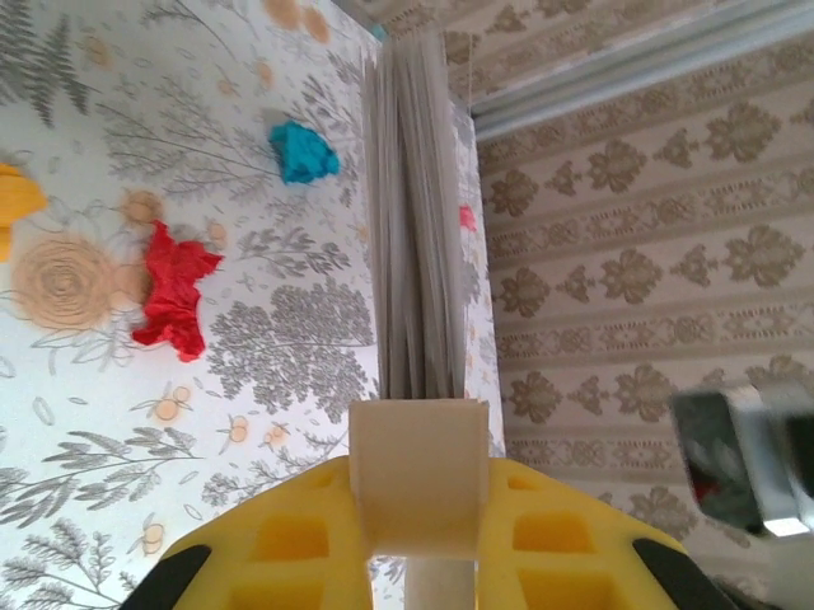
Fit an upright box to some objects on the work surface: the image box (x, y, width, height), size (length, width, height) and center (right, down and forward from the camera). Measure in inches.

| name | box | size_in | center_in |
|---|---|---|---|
| red crumpled paper | [132, 220, 92, 142] | [2.4, 1.5, 0.9] | [-4.8, -0.2, 10.0] |

